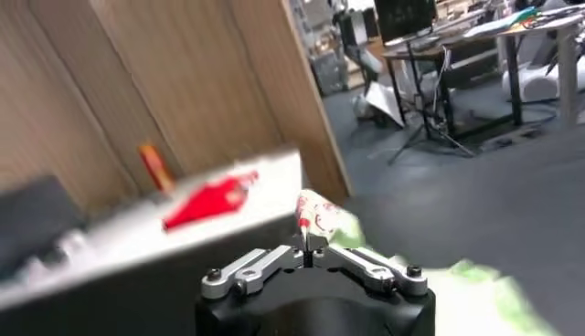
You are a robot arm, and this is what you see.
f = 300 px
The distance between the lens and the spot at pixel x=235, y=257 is 0.60 m.
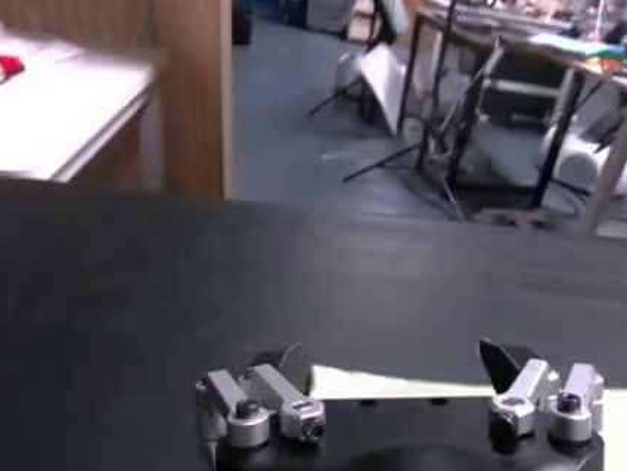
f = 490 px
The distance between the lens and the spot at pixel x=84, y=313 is 0.33 m.
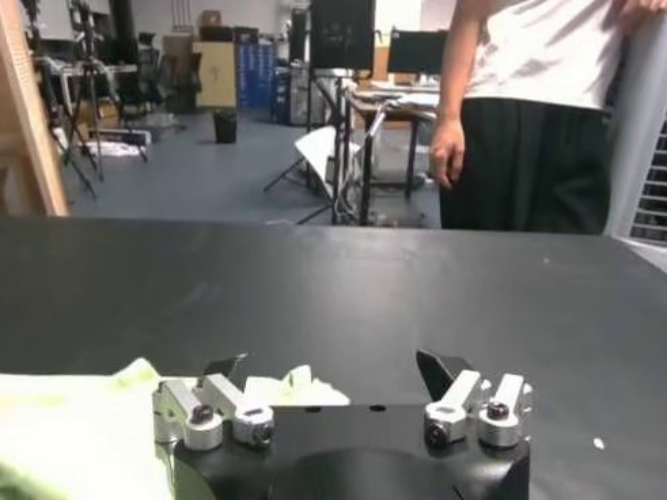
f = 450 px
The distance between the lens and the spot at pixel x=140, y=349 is 0.34 m.
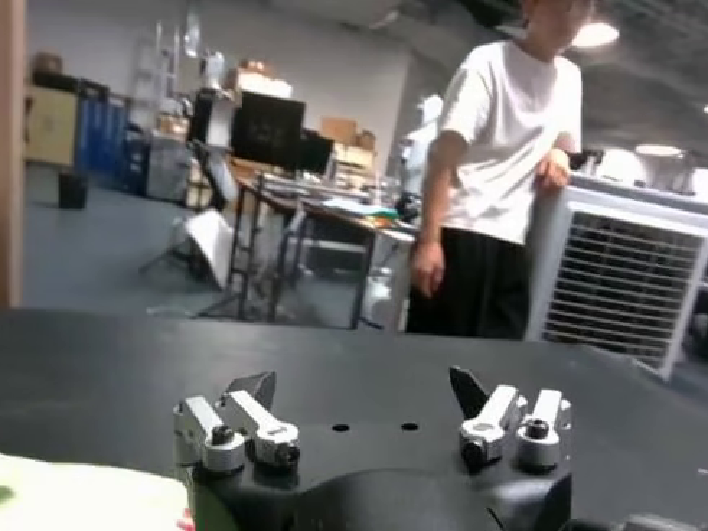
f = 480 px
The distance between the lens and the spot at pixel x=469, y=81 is 1.25 m.
